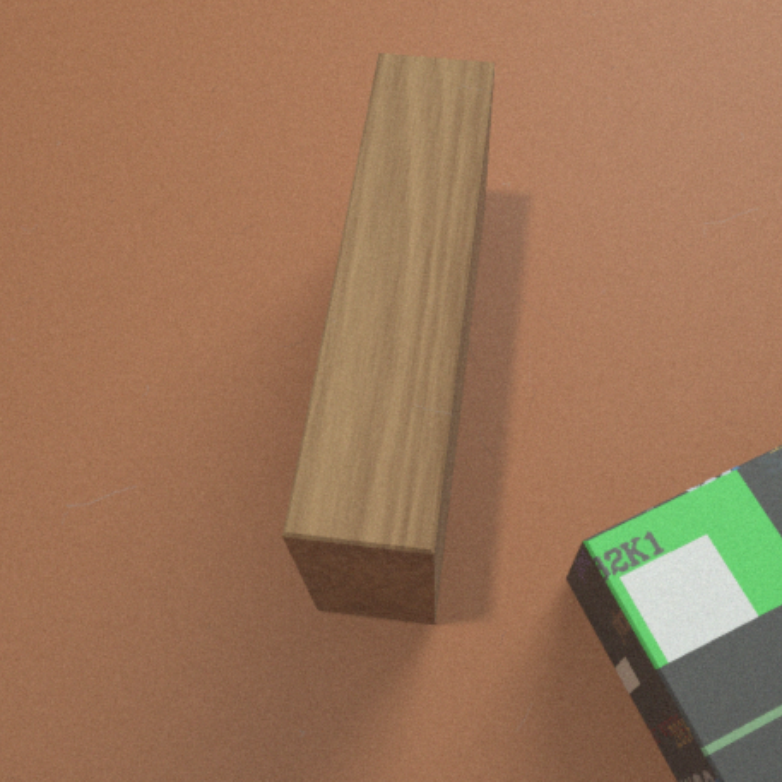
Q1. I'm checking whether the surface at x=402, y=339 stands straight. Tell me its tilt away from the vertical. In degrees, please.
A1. 90°

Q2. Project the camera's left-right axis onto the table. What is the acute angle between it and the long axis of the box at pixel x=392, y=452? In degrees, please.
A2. 82°

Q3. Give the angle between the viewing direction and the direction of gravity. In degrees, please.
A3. 26°

